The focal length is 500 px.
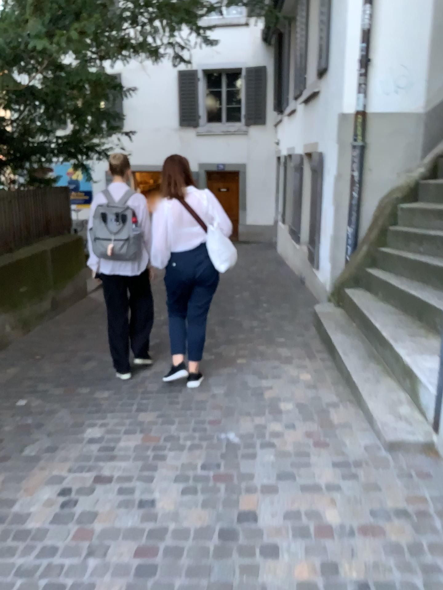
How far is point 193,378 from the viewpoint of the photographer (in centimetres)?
374

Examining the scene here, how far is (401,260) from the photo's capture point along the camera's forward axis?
15.4 feet

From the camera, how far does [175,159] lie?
11.4 ft

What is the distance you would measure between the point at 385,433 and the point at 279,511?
89 centimetres

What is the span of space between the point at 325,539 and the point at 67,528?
111 cm

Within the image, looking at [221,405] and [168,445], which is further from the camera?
[221,405]

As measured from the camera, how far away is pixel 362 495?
2.31 meters

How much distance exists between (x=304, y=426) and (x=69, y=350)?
258 cm

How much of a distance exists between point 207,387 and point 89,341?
1752 mm

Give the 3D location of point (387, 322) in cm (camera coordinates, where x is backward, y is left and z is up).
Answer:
(-395, -133, -27)

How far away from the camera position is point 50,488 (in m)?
2.49

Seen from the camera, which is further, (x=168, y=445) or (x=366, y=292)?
(x=366, y=292)

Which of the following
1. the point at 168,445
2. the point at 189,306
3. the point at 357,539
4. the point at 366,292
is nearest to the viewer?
the point at 357,539

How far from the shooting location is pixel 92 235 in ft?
12.2

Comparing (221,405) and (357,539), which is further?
(221,405)

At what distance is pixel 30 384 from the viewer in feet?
12.8

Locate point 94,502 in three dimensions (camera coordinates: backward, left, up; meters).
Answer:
(-2.36, 0.60, -1.01)

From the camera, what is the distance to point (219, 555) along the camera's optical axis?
6.49ft

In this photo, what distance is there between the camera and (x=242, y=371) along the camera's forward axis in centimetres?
400

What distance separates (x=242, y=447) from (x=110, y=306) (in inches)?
64.5

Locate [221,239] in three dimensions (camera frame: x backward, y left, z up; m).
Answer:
(-3.43, -0.01, 0.34)

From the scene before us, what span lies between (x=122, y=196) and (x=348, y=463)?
2345 millimetres

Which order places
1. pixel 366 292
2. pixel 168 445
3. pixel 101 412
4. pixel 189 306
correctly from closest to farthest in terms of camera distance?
1. pixel 168 445
2. pixel 101 412
3. pixel 189 306
4. pixel 366 292
